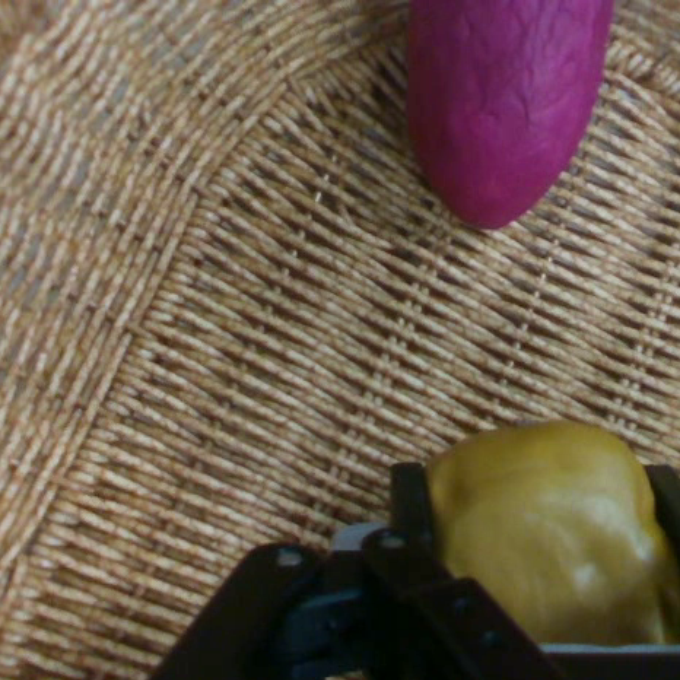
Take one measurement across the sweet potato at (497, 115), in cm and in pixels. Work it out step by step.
Real span ≈ 4.2 cm
Edge pixels: (407, 115), (590, 115)
Apparent span = 590 - 407 = 183 px
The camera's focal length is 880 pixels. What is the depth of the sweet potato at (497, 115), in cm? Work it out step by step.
Distance from the camera = focal length × real span / apparent span = 880 × 4.2 / 183 = 20.2 cm
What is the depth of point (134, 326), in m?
0.217
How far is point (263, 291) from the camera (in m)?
0.224
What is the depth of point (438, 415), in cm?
22.4
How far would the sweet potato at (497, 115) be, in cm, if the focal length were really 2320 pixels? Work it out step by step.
Distance from the camera = focal length × real span / apparent span = 2320 × 4.2 / 183 = 53.2 cm
